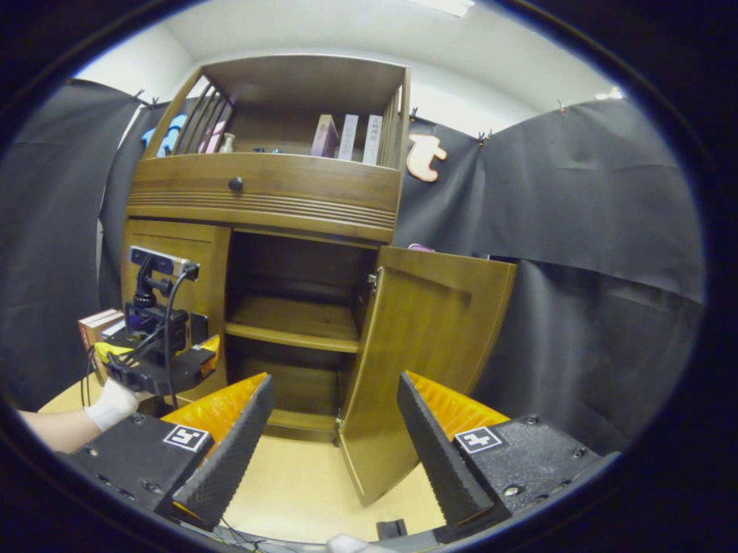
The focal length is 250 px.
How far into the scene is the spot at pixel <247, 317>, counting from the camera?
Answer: Its depth is about 49.8 cm.
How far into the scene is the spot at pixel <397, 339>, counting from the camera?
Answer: Its depth is about 32.8 cm.
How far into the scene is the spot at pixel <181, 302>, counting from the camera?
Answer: Its depth is about 36.5 cm.
